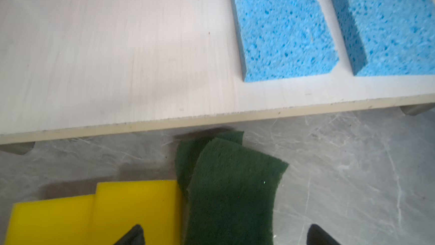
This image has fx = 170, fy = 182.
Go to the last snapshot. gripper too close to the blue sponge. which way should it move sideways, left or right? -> left
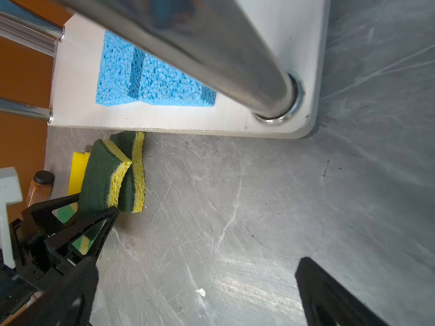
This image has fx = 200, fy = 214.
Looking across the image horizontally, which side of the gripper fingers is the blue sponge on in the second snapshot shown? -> left
